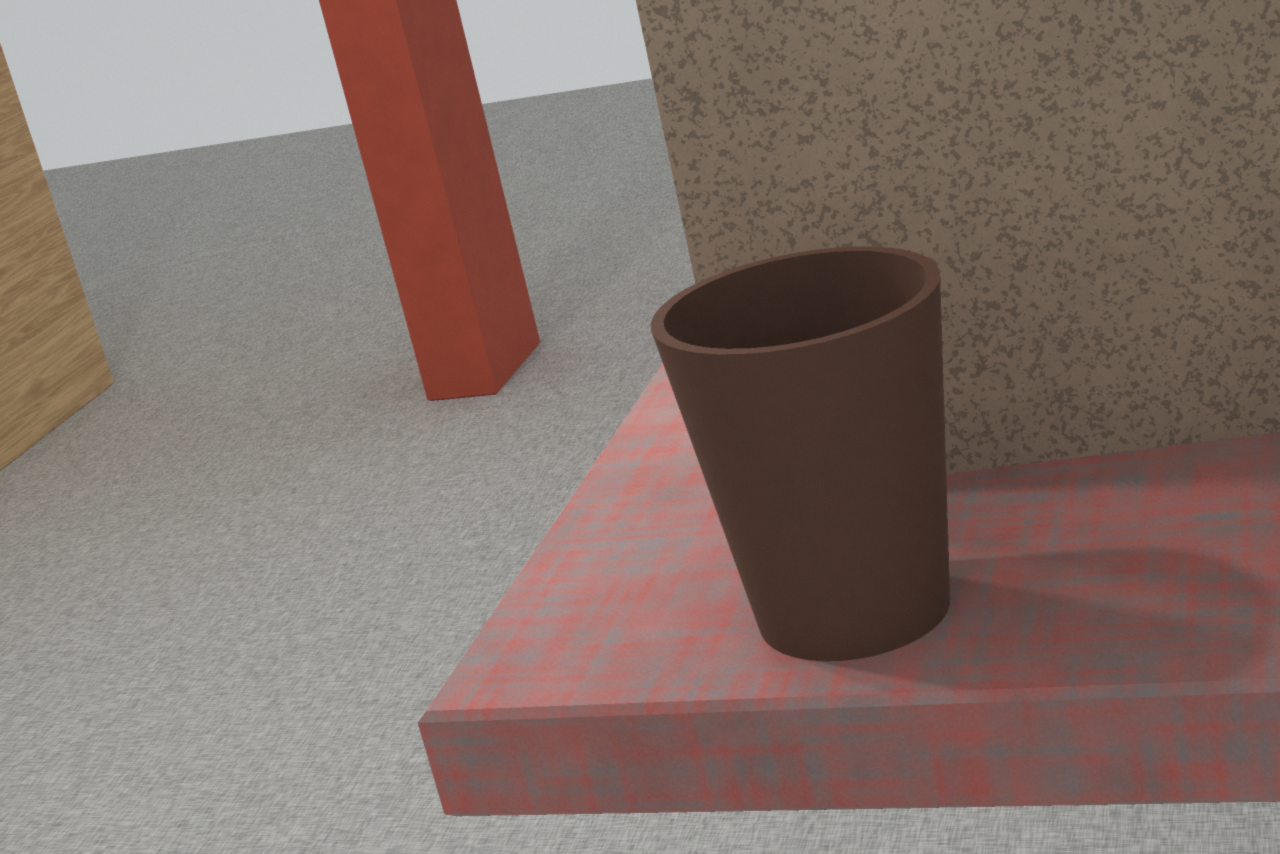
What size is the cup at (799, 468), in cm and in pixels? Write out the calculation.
Actual size ≈ 9.6 cm
Edge pixels: (793, 253), (806, 659)
Size in the image = sqrt((806 - 793)^2 + (659 - 253)^2) = 406 px
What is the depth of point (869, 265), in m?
0.450
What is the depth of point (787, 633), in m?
0.442
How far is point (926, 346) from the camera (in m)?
0.415
